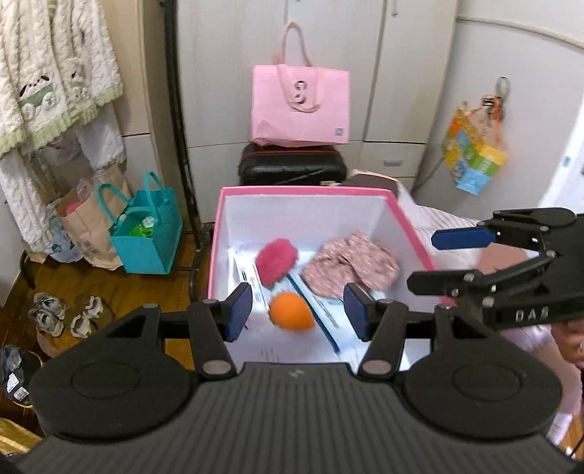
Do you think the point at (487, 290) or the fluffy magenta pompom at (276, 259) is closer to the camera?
The point at (487, 290) is the nearer one.
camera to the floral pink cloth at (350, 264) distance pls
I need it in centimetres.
The camera is 29.4 cm from the floral pink cloth at (350, 264).
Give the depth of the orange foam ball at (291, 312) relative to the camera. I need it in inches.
Depth: 10.6 in.
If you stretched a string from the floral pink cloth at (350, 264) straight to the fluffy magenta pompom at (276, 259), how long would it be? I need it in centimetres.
The distance is about 8.5 cm.
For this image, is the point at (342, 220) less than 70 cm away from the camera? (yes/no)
Yes
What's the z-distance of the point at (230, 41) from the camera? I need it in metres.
The depth is 0.706 m.
